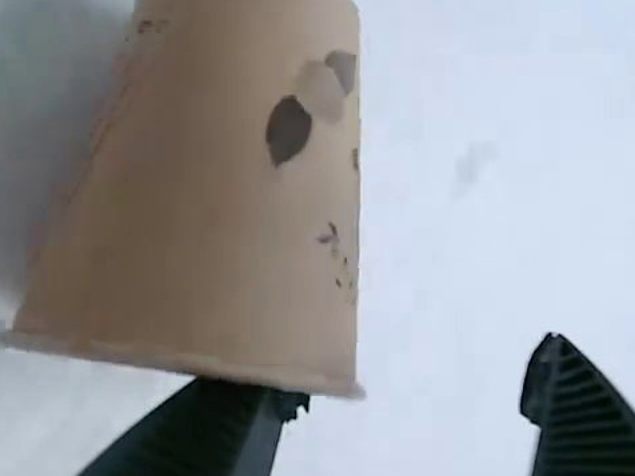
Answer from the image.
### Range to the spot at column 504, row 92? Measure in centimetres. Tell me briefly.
The z-distance from the camera to the spot at column 504, row 92 is 25.3 centimeters.

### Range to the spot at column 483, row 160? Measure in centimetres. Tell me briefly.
The z-distance from the camera to the spot at column 483, row 160 is 24.8 centimeters.

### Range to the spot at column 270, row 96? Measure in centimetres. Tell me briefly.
The z-distance from the camera to the spot at column 270, row 96 is 11.1 centimeters.

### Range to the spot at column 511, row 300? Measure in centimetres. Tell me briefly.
The z-distance from the camera to the spot at column 511, row 300 is 26.8 centimeters.

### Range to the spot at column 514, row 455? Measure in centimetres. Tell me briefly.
The z-distance from the camera to the spot at column 514, row 455 is 27.9 centimeters.

